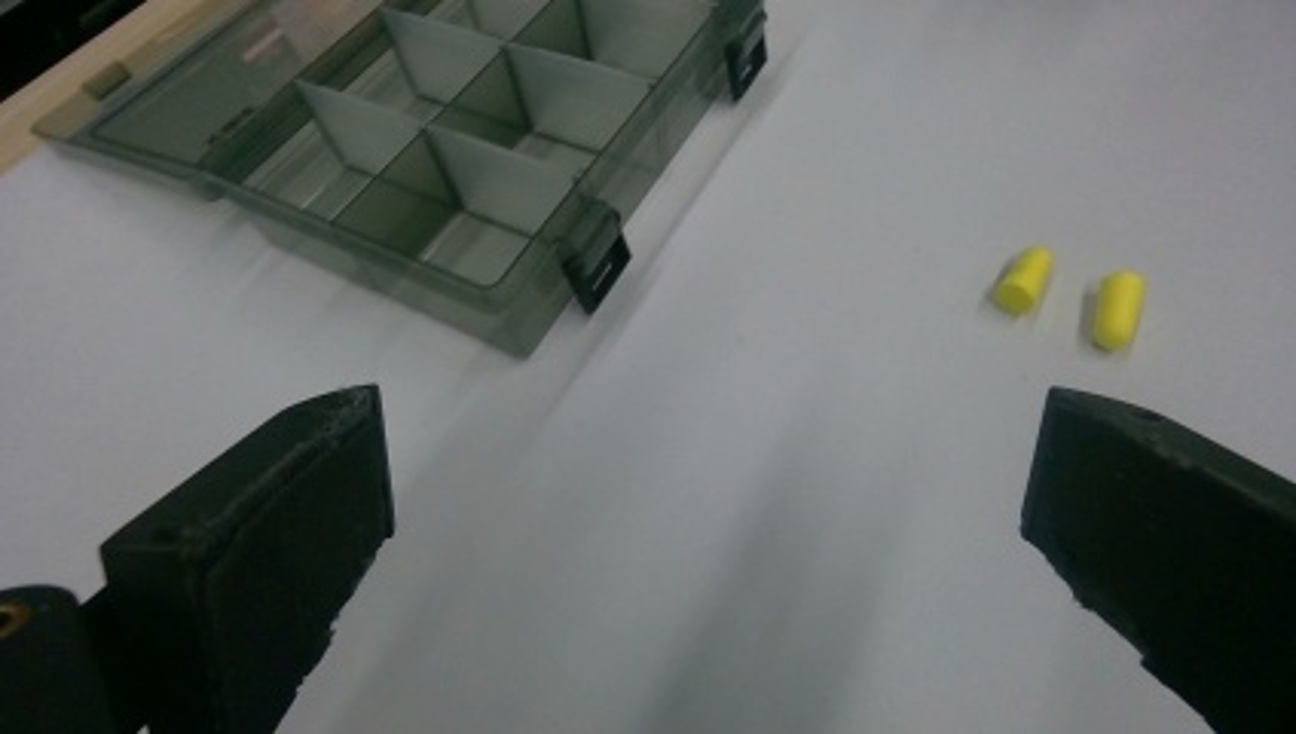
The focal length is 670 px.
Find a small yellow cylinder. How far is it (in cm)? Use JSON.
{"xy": [1022, 282], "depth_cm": 21.1}
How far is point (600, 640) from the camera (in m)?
0.18
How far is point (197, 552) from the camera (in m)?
0.05
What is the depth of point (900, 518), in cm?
19.0
